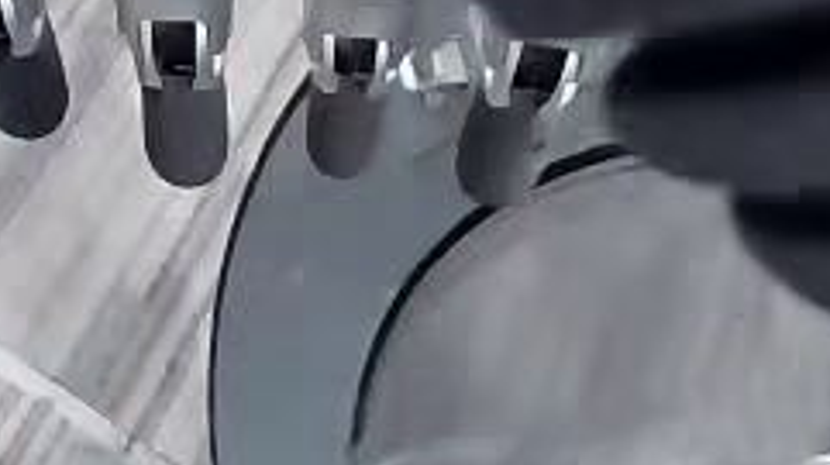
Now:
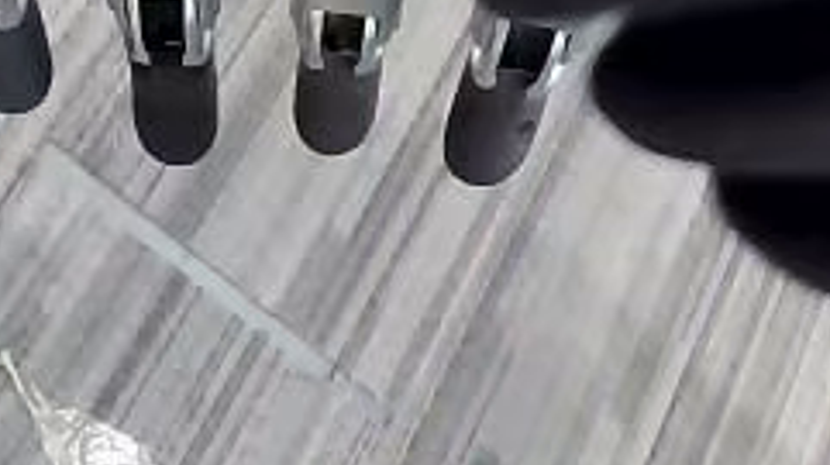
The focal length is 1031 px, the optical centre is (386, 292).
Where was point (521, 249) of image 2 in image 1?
hidden
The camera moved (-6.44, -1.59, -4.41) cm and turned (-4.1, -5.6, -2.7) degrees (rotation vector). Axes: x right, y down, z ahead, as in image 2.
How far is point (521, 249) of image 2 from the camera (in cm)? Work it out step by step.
Match in image 1: hidden, so can't triangulate
Depth: about 84.1 cm
